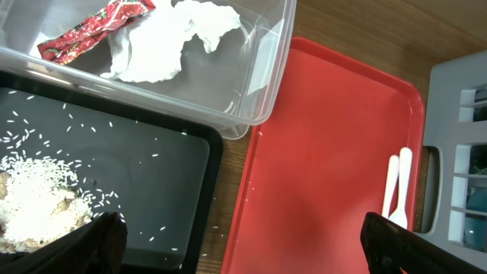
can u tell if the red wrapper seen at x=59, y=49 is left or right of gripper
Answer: left
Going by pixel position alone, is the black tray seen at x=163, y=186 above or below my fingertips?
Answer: The black tray seen at x=163, y=186 appears above the fingertips in the frame.
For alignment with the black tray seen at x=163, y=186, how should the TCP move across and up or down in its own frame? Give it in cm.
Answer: The in-plane displacement from the gripper axis to the black tray seen at x=163, y=186 amounts to 9.9 cm to the left and 11.5 cm down.
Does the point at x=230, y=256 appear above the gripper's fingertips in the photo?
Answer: No.
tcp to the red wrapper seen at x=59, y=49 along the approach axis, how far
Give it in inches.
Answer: 8.2 in more.
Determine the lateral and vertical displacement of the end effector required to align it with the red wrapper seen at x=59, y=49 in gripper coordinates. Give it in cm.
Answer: In gripper coordinates, pointing the fingers straight at the red wrapper seen at x=59, y=49 calls for a shift of 19.9 cm to the left and 4.1 cm up.
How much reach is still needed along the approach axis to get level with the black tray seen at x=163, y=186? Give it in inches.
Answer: Something like 6.9 in.
